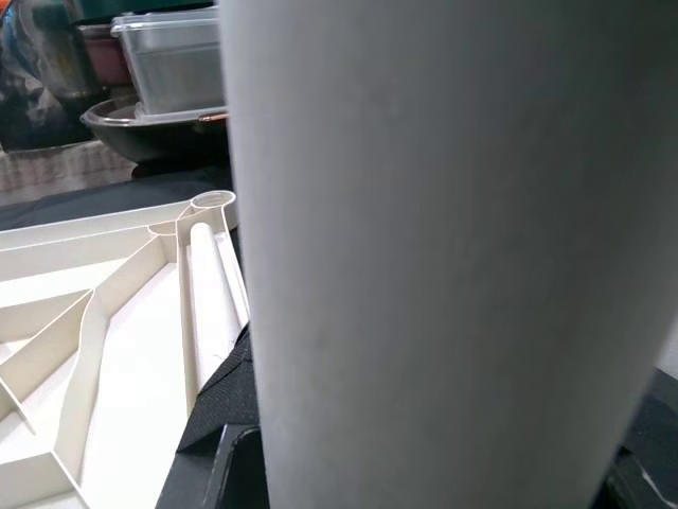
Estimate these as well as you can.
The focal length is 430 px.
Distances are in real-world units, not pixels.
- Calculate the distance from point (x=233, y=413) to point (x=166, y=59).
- ~26.6 inches.
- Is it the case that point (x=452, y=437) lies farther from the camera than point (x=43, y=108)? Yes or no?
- No.
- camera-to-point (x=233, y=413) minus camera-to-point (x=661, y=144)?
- ~1.0 inches.
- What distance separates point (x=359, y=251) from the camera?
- ~1.7 inches.
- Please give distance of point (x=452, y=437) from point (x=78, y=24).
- ~32.7 inches.
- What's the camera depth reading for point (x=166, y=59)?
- ~24.5 inches.
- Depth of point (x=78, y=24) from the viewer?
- ~26.1 inches.
